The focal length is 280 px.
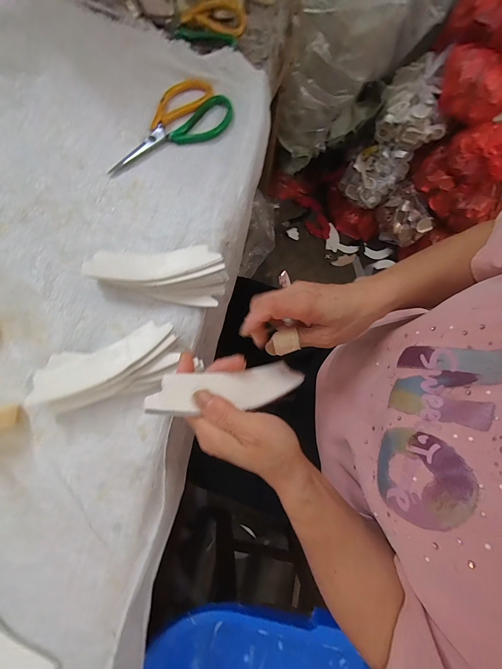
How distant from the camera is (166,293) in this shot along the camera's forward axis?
1.146 feet

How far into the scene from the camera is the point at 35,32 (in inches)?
15.52

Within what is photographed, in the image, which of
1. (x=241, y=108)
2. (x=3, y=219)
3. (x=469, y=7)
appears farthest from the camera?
(x=469, y=7)

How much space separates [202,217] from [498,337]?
334 millimetres

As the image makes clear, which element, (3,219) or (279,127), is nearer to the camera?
(3,219)

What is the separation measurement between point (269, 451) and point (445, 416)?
13.3cm

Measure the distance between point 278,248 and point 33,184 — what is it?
2.802 ft

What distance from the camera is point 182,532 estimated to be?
0.923m

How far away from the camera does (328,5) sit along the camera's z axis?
0.676 meters

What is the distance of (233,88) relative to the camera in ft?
1.327

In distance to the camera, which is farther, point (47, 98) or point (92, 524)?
point (47, 98)

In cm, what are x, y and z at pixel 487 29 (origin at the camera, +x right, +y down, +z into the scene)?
(60.8, -78.6, 71.9)

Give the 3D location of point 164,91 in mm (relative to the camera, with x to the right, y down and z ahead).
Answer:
(-127, -356, 406)

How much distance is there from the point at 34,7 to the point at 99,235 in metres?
0.348

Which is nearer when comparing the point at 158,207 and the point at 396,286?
the point at 396,286

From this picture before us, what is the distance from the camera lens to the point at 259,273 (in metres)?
1.100

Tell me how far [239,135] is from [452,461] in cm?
44.5

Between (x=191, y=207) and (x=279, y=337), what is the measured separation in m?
0.233

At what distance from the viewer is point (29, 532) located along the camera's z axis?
0.298 m

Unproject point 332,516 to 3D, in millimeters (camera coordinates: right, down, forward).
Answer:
(68, 152, 242)

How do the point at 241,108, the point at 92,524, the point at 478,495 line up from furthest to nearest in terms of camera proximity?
1. the point at 241,108
2. the point at 92,524
3. the point at 478,495

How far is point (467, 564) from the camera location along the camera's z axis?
0.170m

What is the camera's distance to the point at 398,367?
25.9 cm
